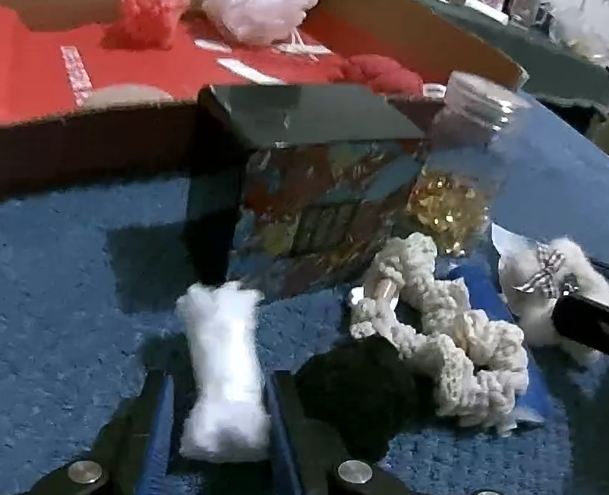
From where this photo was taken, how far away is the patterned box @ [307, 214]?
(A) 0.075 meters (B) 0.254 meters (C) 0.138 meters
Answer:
C
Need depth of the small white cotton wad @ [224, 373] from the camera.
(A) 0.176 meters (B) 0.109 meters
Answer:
B
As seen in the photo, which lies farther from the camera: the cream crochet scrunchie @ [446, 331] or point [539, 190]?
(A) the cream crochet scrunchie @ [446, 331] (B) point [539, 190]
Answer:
B
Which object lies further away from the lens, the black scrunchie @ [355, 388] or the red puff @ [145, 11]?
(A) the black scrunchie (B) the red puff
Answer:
B
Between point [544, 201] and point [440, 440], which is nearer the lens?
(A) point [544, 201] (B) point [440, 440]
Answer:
B
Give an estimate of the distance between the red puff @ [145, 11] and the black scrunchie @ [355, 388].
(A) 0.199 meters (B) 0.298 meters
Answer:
B
